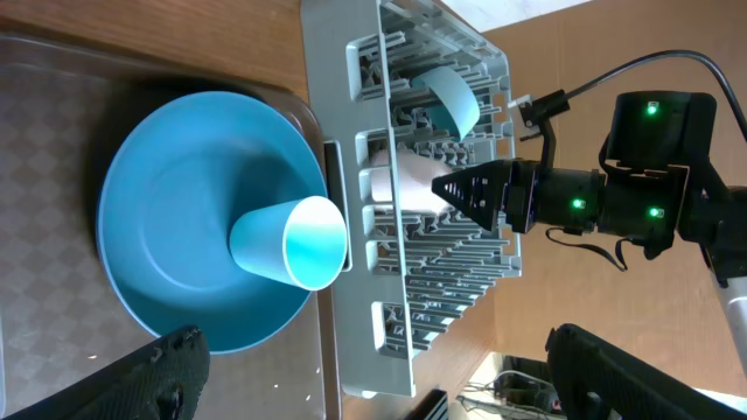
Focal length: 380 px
(1) How far must you still advance to be level with the blue plate at (216, 161)? [cm] Just the number.
Solution: 25
(2) sideways offset the blue plate at (216, 161) vs gripper
[cm]
Solution: 14 left
